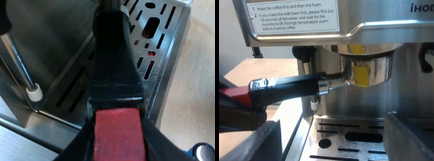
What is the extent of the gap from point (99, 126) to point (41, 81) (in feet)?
0.48

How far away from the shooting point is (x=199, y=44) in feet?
1.26

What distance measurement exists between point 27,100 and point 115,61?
13.4cm

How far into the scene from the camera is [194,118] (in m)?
0.29

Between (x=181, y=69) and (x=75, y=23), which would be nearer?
(x=75, y=23)

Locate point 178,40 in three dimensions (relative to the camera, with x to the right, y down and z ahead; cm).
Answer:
(10.1, -6.7, 30.2)

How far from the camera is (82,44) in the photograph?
0.28 metres

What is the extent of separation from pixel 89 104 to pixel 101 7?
7.7cm

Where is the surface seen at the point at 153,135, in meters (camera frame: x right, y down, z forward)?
(0.019, 0.022, 0.090)

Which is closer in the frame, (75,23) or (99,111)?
(99,111)

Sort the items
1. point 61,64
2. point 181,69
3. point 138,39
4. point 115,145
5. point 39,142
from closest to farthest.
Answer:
point 115,145 < point 39,142 < point 61,64 < point 138,39 < point 181,69

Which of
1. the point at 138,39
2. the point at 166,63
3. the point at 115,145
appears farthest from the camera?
the point at 138,39

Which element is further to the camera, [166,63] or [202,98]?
[202,98]

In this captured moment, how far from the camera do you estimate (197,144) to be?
7.67 inches

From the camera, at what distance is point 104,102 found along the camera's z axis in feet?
0.29

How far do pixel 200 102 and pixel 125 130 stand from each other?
256mm

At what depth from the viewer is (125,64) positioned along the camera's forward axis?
10.2 centimetres

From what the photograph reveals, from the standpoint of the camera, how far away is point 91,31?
29.7 cm

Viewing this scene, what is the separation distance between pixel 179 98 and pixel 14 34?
0.24m

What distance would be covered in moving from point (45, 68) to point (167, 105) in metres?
0.18

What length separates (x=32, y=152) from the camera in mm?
199

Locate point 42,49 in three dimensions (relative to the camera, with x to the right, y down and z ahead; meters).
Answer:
(-0.065, -0.035, 0.198)

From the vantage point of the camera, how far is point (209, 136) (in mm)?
273
